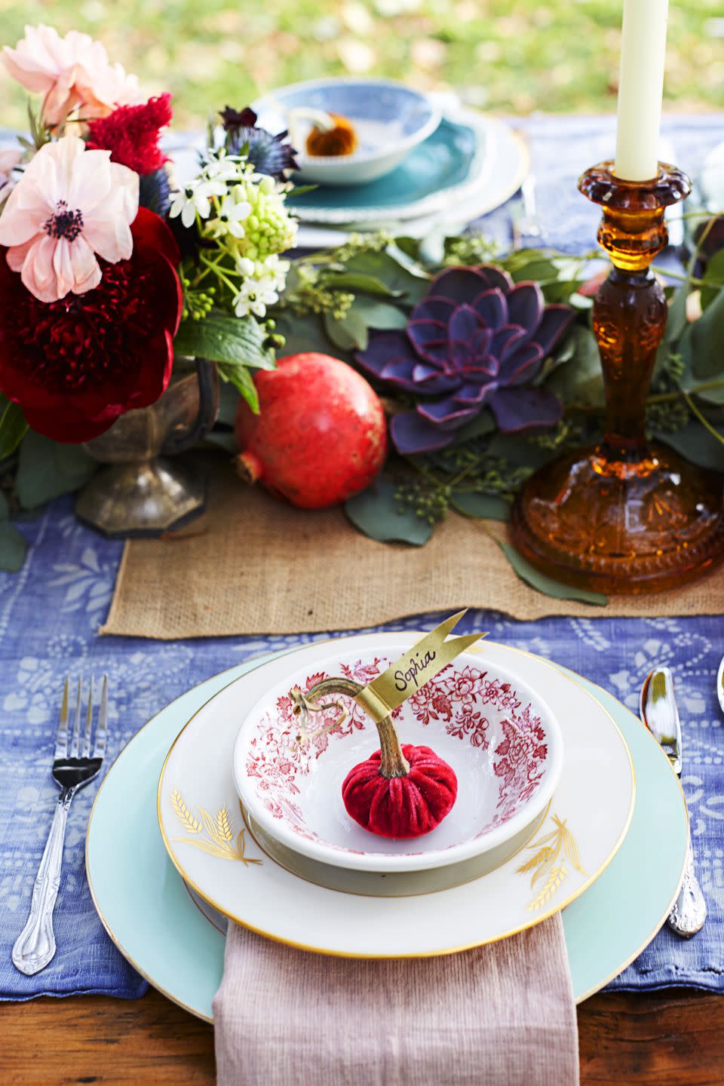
Which is closer to where the photo was taken from, the white bowl with red floral pattern near (432, 718) or the blue speckled bowl near (369, 118)?
Answer: the white bowl with red floral pattern
Checking: how far is the silver pedestal vase from my camera right now (inches)?
Answer: 50.1 inches
How long is the silver pedestal vase please (inches)?
Answer: 5.7 inches
What's your best estimate of how long the white bowl with red floral pattern near (432, 718) is (inches)?
Answer: 6.8 inches
